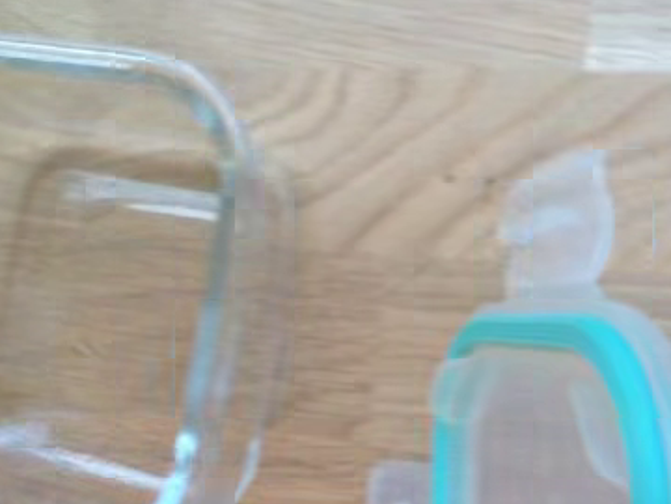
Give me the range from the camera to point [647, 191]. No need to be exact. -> Maybe 27 centimetres.
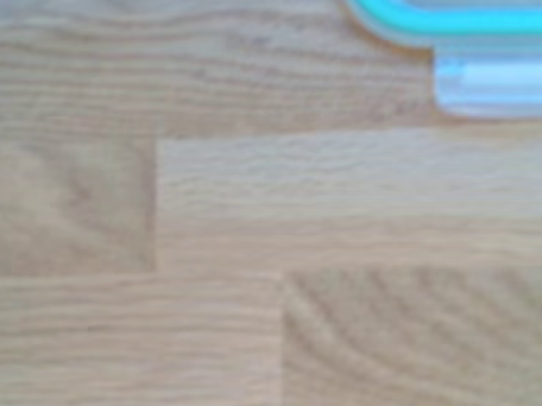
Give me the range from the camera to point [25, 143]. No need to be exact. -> Maybe 28 centimetres.
